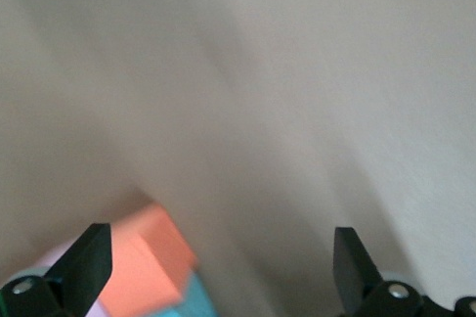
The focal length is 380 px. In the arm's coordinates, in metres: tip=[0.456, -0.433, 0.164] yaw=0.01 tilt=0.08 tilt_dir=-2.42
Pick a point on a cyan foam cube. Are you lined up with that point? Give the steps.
Cyan foam cube: at (193, 316)
Where the gripper would land: (248, 146)
Offset right in the image ≈ -0.046 m
Offset up in the image ≈ -0.140 m
Image right, in the arm's axes = (cos(yaw), sin(yaw)) = (cos(0.01), sin(0.01)) = (1.000, 0.010)
Image up, in the arm's axes = (-sin(yaw), cos(yaw)) = (-0.010, 1.000)
Move = offset right × image right + offset up × image up = -0.046 × (1.000, 0.010) + (-0.140) × (-0.010, 1.000) = (-0.045, -0.140) m
Target = tip + move = (0.456, -0.433) + (-0.045, -0.140) = (0.411, -0.573) m
Length of the move = √((-0.045)² + (-0.140)²) = 0.147 m
Lined up (within 0.02 m)? 0.147 ≥ 0.02, so no
